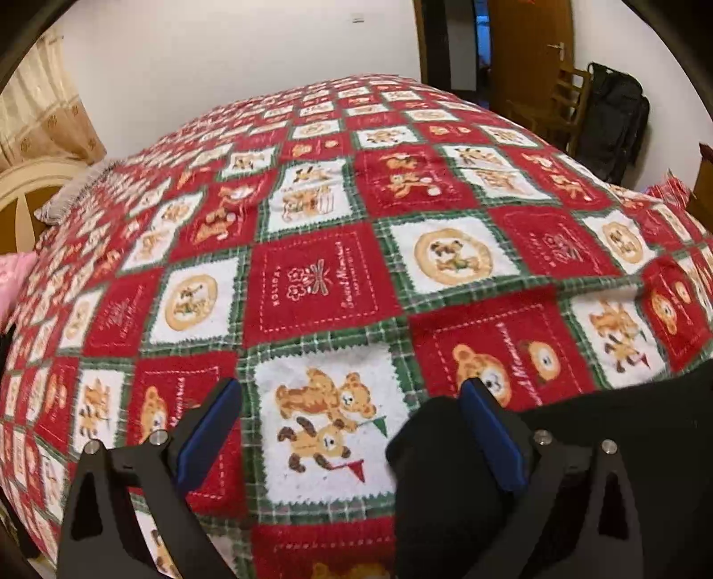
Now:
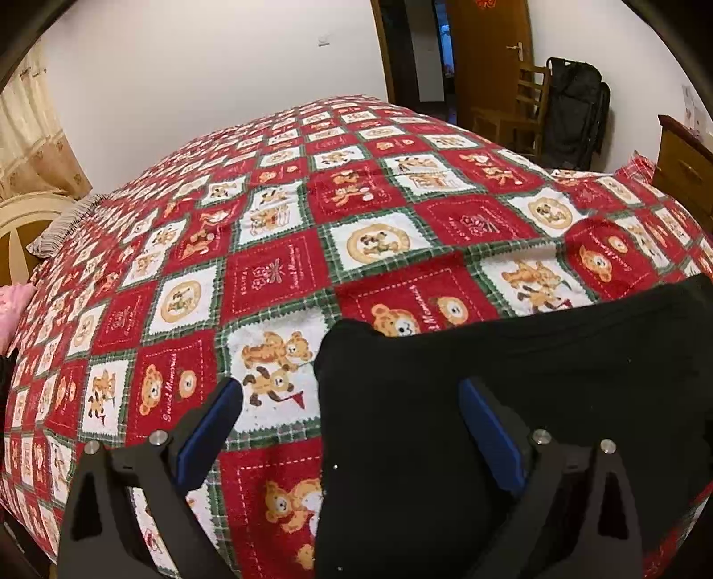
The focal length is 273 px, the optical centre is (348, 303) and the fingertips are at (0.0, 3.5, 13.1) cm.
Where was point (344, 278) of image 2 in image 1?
[420, 305]
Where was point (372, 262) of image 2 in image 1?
[455, 286]
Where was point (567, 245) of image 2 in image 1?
[646, 288]
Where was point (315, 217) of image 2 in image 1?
[368, 207]
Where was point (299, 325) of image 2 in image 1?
[357, 364]
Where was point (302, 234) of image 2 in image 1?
[353, 229]
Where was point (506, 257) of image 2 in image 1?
[594, 296]
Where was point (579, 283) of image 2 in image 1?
[652, 333]
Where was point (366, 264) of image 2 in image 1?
[446, 286]
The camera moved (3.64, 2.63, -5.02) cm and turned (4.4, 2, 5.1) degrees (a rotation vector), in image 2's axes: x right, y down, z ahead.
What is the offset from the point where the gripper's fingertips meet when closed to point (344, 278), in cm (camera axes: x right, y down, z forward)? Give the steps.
Match in image 1: (420, 305)
Lens distortion: small
Corrected for the turn = (420, 305) rotated by (-4.4, -2, -5.1) degrees = (411, 320)
Shift in x = 411 - 344 = 67 px
Pixels from centre = 411 - 348 = 63 px
Depth = (focal length * move right - pixels from centre * move ahead) / shift = (273 * 3.64 - 63 * (-5.02)) / 67 = (993.72 - (-316.26)) / 67 = 1309.98 / 67 = 19.6 cm
Right of the camera = (x - centre x) * depth / focal length = (344 - 348) * 19.6 / 273 = -0.3 cm
Down from the camera = (y - centre y) * depth / focal length = (278 - 303) * 19.6 / 273 = -1.8 cm
From the fingertips = (right, down, depth) - fingertips = (-0.3, -1.8, 19.6) - (0.0, 3.5, 13.1) = (-0.3, -5.3, 6.5) cm
Between the fingers? no
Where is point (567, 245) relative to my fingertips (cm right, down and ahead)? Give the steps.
Match in image 1: (646, 288)
Lens distortion: too large to triangulate
Depth ≈ 17.1 cm
Right of the camera ≈ 18.5 cm
Down from the camera ≈ -4.9 cm
From the fingertips = (right, down, depth) - fingertips = (18.5, -4.9, 17.1) - (0.0, 3.5, 13.1) = (18.5, -8.4, 4.0) cm
Between the fingers? no
